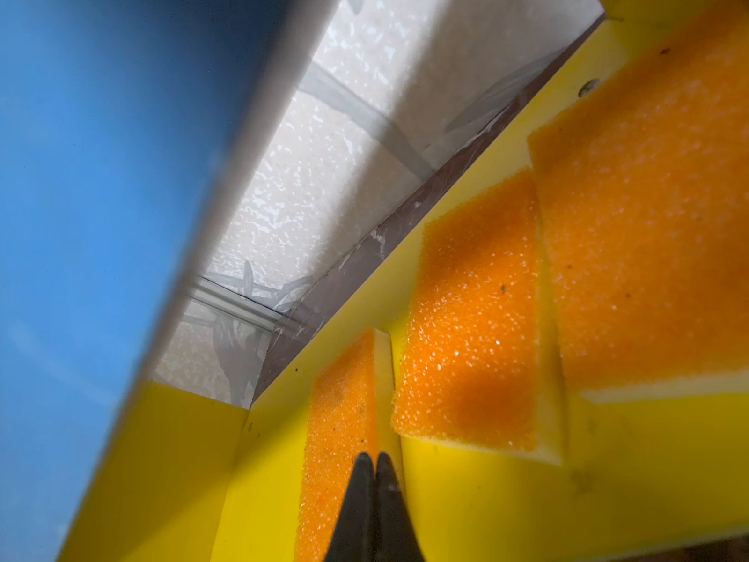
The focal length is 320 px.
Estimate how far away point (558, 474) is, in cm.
10.1
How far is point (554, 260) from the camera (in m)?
0.110
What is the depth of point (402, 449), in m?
0.161
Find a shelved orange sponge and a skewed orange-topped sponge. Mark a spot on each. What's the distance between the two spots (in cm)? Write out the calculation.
Shelved orange sponge: pixel (350, 404), depth ≈ 18.3 cm
Skewed orange-topped sponge: pixel (681, 166), depth ≈ 8.8 cm
Difference in the image plane ≈ 13.7 cm
Depth difference = 18.3 - 8.8 = 9.5 cm
Distance = sqrt(difference in the image plane^2 + depth difference^2) = sqrt(13.7^2 + 9.5^2) = 16.7 cm
